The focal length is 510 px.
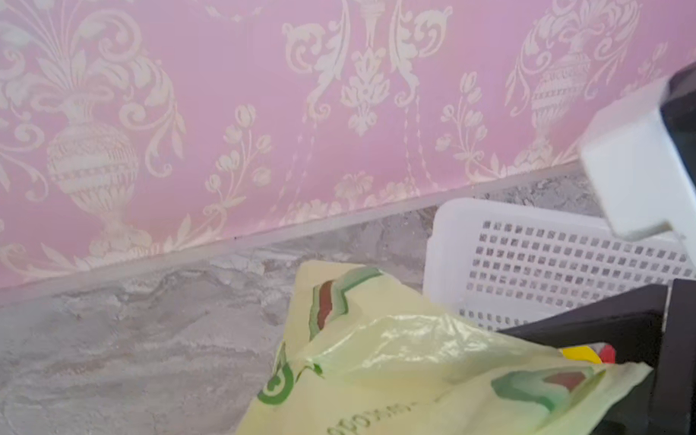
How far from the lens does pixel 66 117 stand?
18.31 inches

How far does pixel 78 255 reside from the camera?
552mm

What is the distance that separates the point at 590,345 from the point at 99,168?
465mm

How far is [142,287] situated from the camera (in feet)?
1.760

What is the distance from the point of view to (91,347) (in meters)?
0.479

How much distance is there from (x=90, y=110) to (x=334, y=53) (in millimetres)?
234

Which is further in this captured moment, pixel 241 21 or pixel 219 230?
pixel 219 230

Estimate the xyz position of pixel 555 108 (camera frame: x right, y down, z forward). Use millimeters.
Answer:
(273, -130, 700)

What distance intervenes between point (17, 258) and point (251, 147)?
0.876 feet

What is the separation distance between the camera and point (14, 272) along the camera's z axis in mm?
534

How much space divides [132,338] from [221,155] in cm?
19.6

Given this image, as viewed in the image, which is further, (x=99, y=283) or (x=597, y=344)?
(x=99, y=283)

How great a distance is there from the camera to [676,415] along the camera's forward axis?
0.139 meters

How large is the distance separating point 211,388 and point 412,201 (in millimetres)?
354

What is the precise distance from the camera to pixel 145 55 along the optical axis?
46.0cm

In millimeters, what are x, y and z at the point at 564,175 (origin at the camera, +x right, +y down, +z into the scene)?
(307, -52, 747)

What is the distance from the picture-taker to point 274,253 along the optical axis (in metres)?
0.586

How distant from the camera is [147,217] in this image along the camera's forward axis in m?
0.556

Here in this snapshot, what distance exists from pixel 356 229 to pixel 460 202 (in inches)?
6.34

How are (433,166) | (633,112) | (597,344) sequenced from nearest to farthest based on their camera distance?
(633,112)
(597,344)
(433,166)

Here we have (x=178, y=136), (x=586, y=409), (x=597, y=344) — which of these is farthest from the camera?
(x=178, y=136)

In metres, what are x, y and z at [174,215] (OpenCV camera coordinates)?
(-0.194, 0.000, 0.569)

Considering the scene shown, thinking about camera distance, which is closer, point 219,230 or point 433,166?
point 219,230
